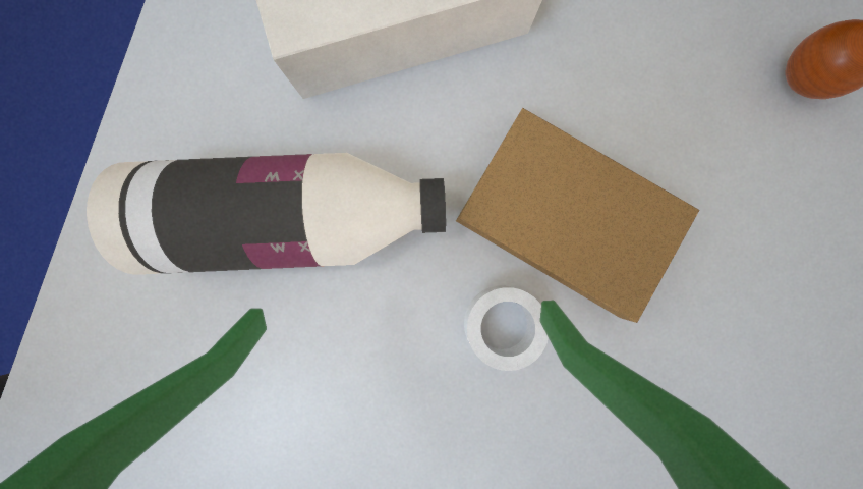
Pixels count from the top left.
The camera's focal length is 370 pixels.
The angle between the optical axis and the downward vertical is 3°.
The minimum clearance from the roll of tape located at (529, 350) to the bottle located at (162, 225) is 0.04 meters.
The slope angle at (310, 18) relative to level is 0°.
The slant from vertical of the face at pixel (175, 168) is 46°.
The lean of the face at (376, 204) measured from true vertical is 62°.
